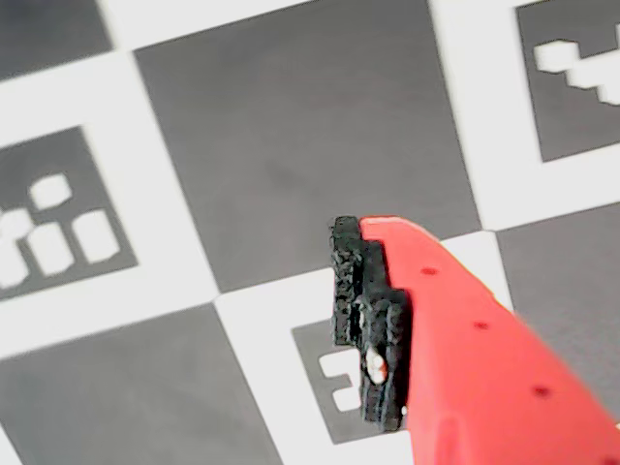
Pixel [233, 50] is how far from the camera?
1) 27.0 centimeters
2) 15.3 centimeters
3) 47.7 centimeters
2
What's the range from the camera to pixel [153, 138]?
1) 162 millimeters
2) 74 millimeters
1
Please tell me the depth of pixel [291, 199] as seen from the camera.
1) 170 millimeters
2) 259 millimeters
1
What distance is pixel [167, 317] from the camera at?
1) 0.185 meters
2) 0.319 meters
1
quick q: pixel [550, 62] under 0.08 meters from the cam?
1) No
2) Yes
1
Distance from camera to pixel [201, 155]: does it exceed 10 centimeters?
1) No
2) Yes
2
